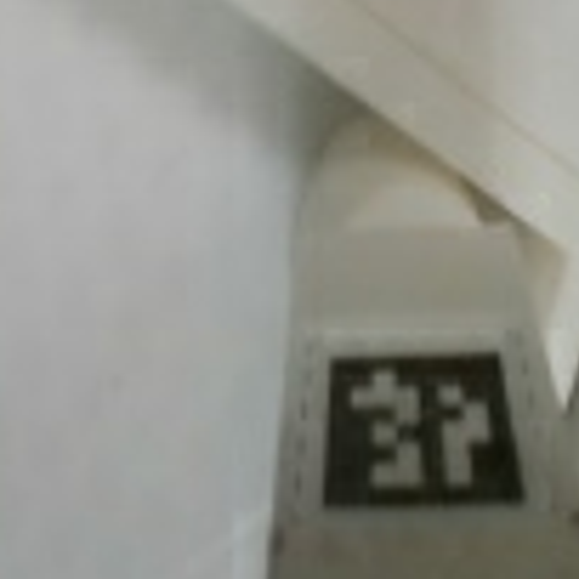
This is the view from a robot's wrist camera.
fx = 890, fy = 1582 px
How much farther from the viewer is the spot at (42, 451) than the spot at (564, 241) in m? 0.032 m.
How much farther from the viewer is the spot at (184, 547) than the spot at (559, 303) in m? 0.035 m.
What's the camera's distance to the spot at (207, 59) in m? 0.156 m.
Give the depth of the spot at (42, 178) relative to the camera. (Unit: m) 0.159 m.
